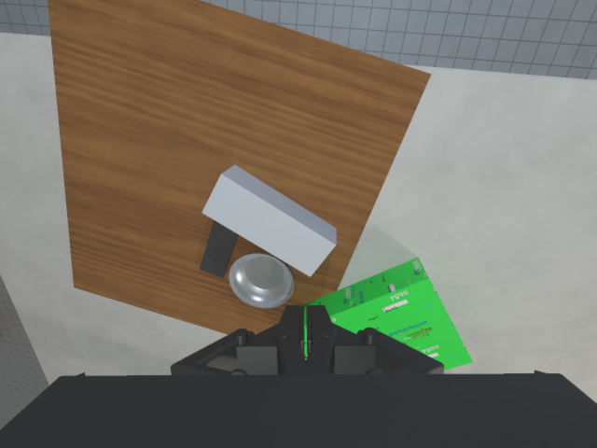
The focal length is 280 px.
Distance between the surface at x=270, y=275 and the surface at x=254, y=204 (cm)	11.8
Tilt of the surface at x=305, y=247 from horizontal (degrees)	0
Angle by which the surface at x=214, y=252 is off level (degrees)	0
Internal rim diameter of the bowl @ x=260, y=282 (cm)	7.9
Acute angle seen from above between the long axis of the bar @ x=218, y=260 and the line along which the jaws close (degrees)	67
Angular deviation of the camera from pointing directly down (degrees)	25
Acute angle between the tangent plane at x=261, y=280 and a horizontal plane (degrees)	0
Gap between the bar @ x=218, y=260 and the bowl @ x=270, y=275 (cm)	1.2
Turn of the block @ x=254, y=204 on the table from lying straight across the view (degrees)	32
